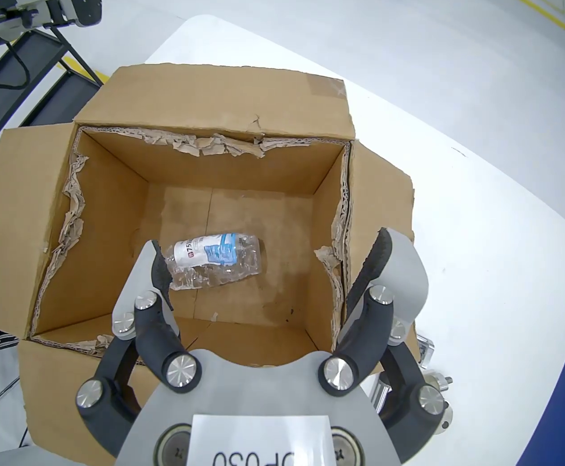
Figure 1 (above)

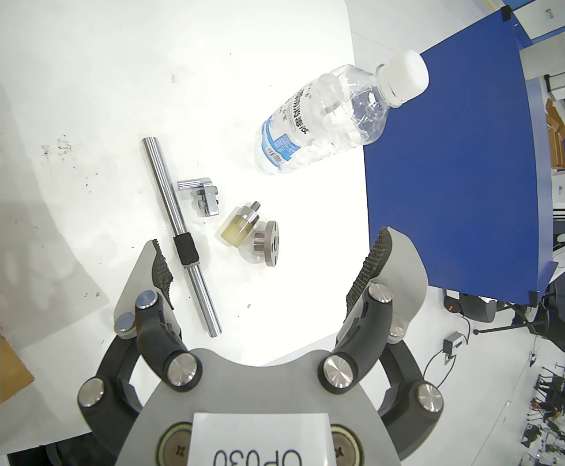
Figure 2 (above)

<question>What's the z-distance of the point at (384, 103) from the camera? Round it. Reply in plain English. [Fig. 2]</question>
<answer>Relative to the camera, the point at (384, 103) sits at a depth of 15 cm.</answer>
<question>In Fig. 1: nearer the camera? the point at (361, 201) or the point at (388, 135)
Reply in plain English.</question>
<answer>For the point at (361, 201) versus the point at (388, 135), closer to the camera is the point at (361, 201).</answer>
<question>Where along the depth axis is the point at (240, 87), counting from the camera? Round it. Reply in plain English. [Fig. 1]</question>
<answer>From the lens, the point at (240, 87) is about 24 cm away.</answer>
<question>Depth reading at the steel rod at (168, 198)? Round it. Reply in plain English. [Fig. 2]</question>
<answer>From where the picture was taken, the steel rod at (168, 198) is about 22 cm away.</answer>
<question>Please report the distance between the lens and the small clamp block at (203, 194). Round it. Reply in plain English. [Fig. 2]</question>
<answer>The z-distance from the camera to the small clamp block at (203, 194) is 24 cm.</answer>
